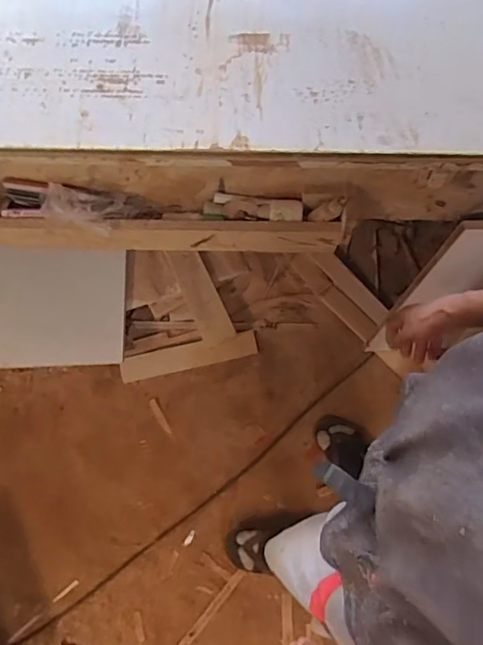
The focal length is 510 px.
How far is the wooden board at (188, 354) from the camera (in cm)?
133.6
